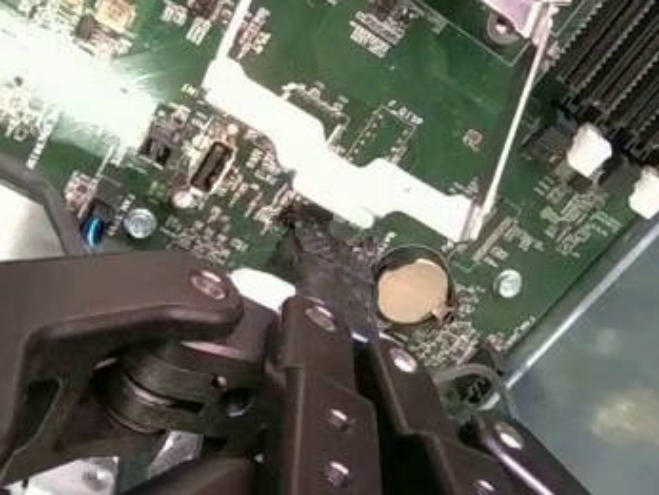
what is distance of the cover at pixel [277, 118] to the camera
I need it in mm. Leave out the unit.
139
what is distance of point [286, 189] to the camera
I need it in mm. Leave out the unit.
195
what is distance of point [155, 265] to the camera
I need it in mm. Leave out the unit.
111
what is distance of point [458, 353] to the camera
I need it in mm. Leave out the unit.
224
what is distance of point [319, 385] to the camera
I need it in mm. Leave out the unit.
99
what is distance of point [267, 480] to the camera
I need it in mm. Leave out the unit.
80
